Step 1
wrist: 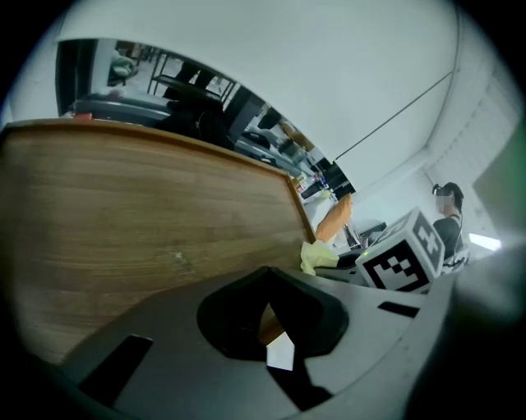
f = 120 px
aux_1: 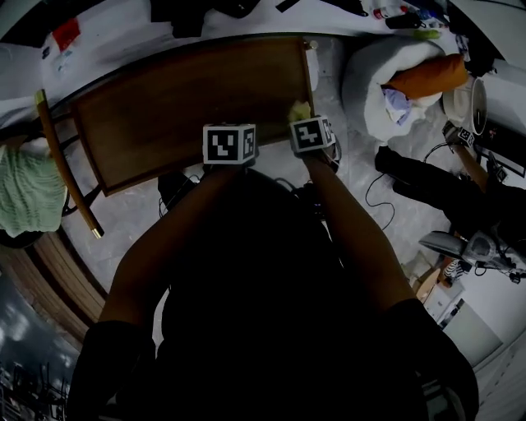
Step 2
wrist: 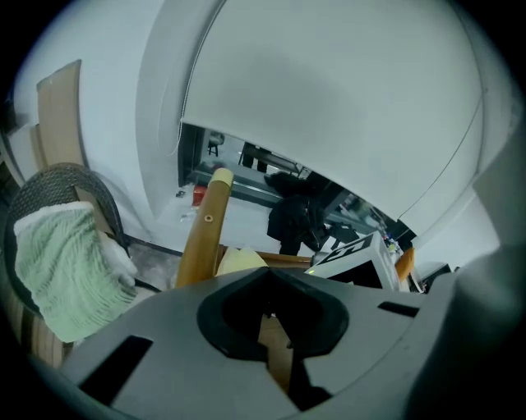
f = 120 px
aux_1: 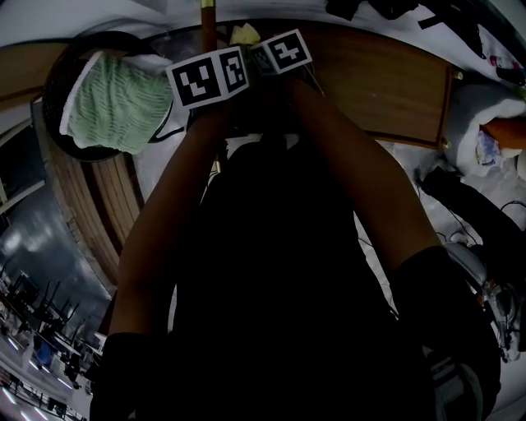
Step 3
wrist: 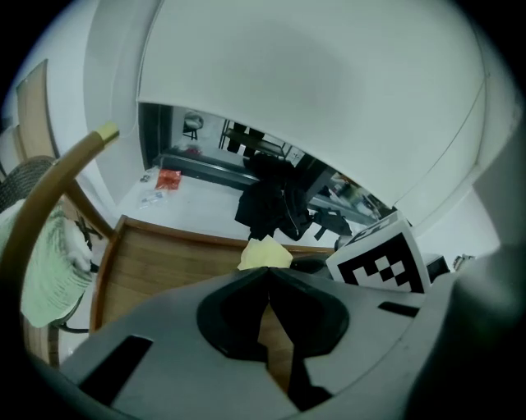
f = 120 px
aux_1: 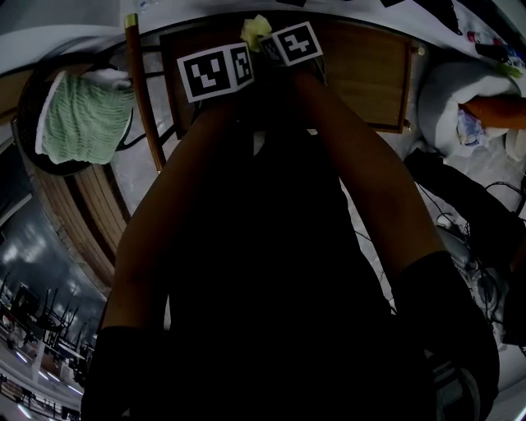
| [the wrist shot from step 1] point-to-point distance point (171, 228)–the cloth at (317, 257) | 239 millimeters. |
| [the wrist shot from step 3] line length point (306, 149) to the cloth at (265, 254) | 432 millimeters. |
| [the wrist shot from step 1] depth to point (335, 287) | 60 millimeters. |
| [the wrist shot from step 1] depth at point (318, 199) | 1085 millimeters. |
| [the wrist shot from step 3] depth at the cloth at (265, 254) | 186 millimeters. |
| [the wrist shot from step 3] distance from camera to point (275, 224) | 592 millimeters. |
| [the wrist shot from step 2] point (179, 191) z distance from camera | 581 millimeters. |
